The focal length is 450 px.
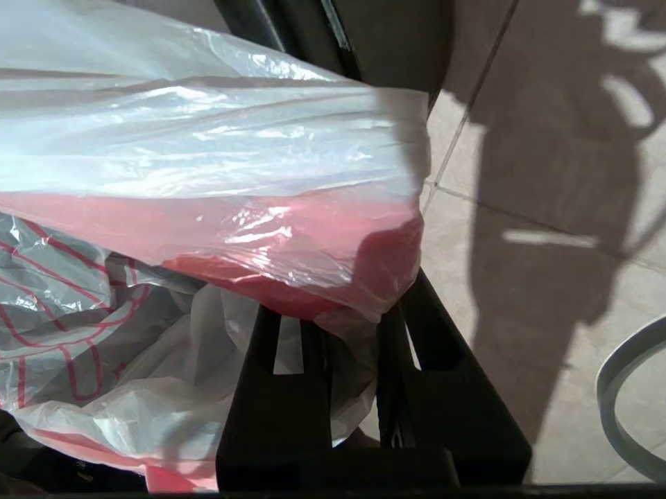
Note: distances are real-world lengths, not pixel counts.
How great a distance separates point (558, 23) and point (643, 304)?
0.240 meters

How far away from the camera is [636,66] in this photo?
0.298 meters

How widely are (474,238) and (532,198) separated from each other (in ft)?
0.190

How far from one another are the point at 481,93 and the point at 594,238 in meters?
0.149

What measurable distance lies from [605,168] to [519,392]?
25.6 cm

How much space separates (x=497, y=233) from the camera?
1.278ft

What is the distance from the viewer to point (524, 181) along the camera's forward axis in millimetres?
359

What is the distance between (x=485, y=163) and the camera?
0.360 meters

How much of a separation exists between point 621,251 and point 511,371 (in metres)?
0.166

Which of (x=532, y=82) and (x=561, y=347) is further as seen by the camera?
(x=561, y=347)

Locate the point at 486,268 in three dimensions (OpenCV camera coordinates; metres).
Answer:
(0.138, 0.017, 0.411)

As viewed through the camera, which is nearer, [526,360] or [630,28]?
[630,28]

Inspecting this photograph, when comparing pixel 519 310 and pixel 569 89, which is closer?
pixel 569 89

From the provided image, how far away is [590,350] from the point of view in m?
0.427

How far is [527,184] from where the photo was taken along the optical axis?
0.360 metres

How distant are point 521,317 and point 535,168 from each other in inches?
5.87

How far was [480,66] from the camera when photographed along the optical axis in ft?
1.063

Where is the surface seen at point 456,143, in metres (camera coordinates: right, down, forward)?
(0.096, -0.084, 0.358)

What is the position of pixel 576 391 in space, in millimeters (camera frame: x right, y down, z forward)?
(243, 142, 459)

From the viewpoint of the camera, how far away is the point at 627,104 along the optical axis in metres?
0.311

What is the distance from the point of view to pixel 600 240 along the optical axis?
1.203 feet
